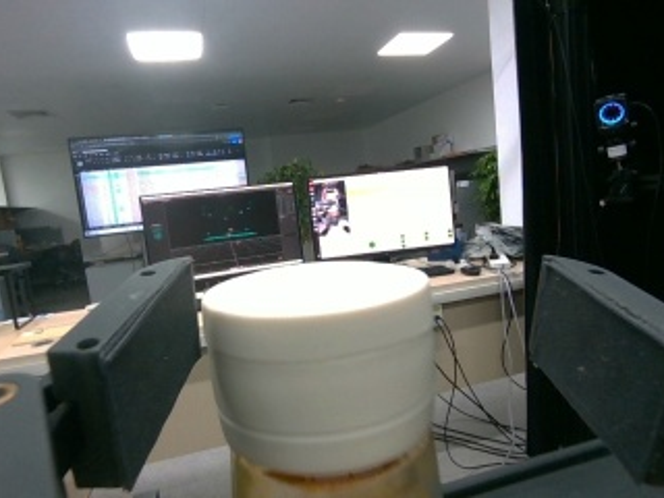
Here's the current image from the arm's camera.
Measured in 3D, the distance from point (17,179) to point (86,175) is 2.2 m.
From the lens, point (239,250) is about 1.6 m away.
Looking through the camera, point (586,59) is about 1.1 m away.
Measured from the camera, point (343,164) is 6.8 m away.
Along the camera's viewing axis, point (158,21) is 3.5 m out.
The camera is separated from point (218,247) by 1.6 m.
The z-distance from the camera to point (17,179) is 5.6 m.
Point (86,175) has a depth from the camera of 4.2 m.
